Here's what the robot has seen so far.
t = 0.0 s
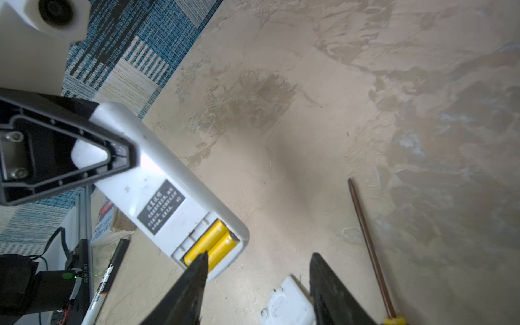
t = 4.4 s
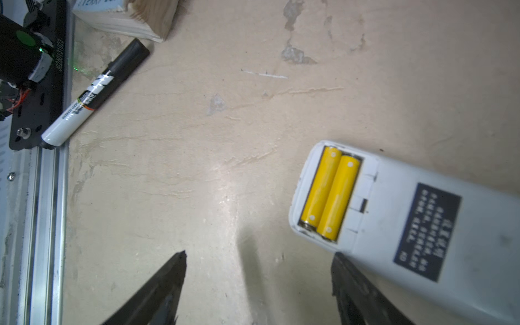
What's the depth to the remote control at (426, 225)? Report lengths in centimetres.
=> 8.6 centimetres
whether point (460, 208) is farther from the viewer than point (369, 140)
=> no
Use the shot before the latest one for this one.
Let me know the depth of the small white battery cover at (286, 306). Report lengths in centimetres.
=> 16.6 centimetres
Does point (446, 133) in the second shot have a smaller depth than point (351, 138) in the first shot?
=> yes
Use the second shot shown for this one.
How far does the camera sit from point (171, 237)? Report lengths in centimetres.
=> 14.3 centimetres
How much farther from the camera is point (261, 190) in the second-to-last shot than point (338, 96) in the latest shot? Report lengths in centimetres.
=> 10.3 centimetres
